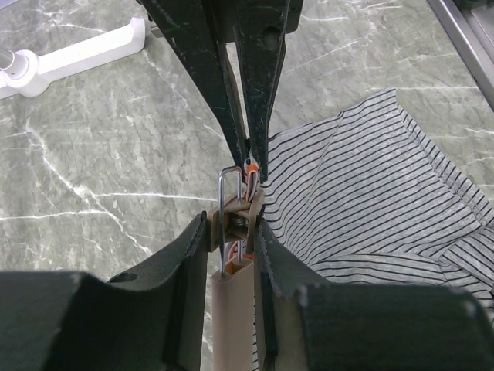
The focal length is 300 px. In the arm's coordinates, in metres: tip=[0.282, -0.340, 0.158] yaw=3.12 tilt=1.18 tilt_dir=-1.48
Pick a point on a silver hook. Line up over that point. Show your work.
Silver hook: pixel (239, 170)
Where the gripper would land: (234, 223)
Error right in the image ≈ 0.002 m
Error up in the image ≈ 0.028 m
Image right, in the arm's axes = (cos(yaw), sin(yaw)) = (cos(3.12), sin(3.12)) = (-1.000, 0.022)
Image up, in the arm's axes = (-sin(yaw), cos(yaw)) = (-0.022, -1.000)
Move = error right × image right + error up × image up = 0.002 × (-1.000, 0.022) + 0.028 × (-0.022, -1.000) = (-0.003, -0.028) m
Goal = tip + move = (0.282, -0.340) + (-0.003, -0.028) = (0.279, -0.368) m
Distance to move = √((-0.003)² + (-0.028)²) = 0.028 m
Already lined up (within 0.02 m)? 0.028 ≥ 0.02, so no
